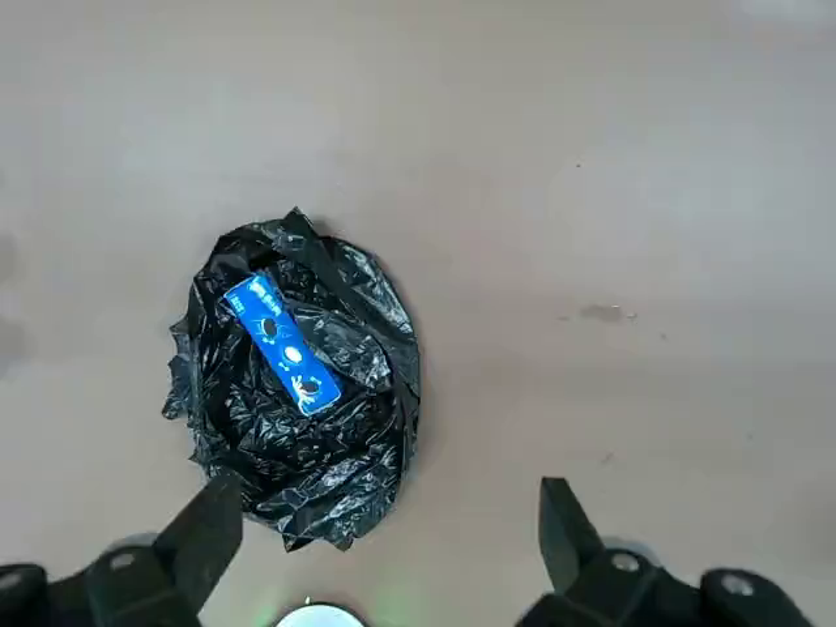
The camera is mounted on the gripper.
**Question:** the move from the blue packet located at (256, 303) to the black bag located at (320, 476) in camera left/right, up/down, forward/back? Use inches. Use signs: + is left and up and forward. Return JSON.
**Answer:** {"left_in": -2.5, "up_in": -8.5, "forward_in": 2.2}

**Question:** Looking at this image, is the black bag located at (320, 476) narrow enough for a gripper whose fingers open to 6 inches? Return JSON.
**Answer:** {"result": false}

